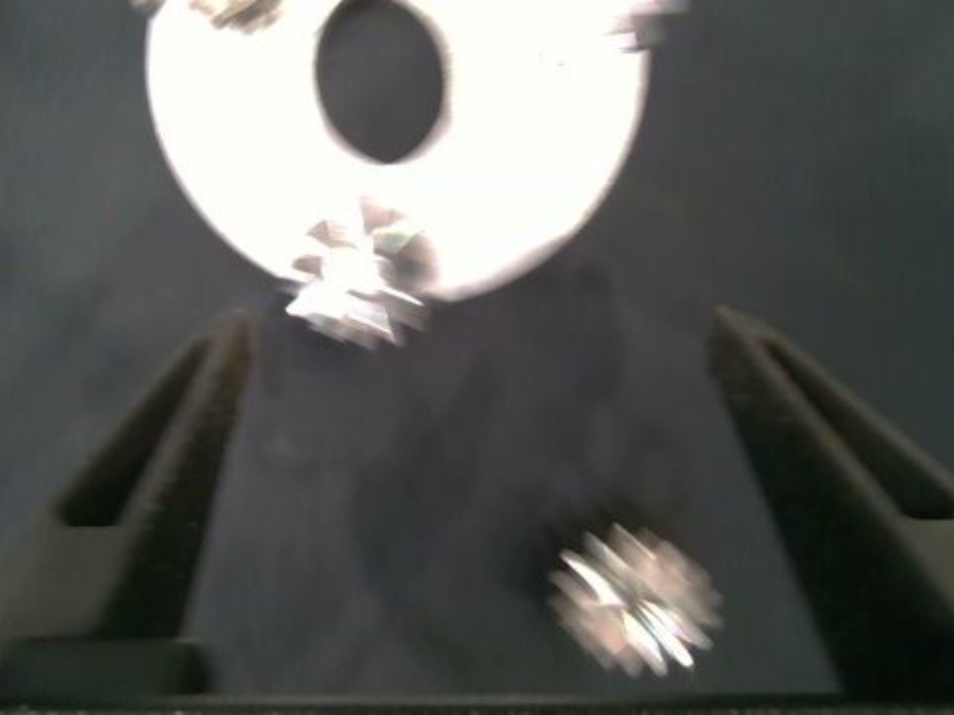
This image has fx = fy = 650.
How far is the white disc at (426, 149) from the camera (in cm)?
21.0
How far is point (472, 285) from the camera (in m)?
0.220
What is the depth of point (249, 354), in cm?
12.0
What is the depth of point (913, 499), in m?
0.081
